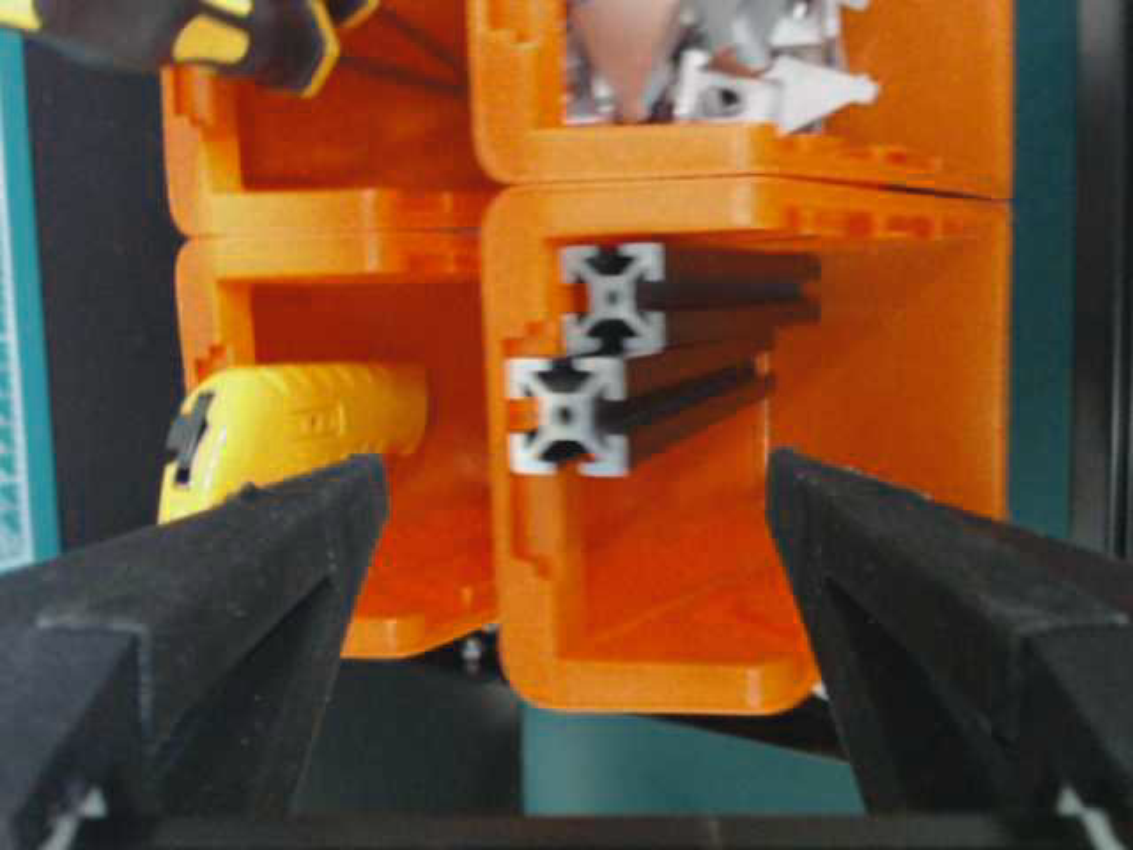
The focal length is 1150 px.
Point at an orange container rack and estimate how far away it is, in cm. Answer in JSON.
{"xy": [643, 583], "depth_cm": 28.1}
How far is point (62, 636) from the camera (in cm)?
8.4
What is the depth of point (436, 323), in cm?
35.0
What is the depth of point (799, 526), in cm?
14.2
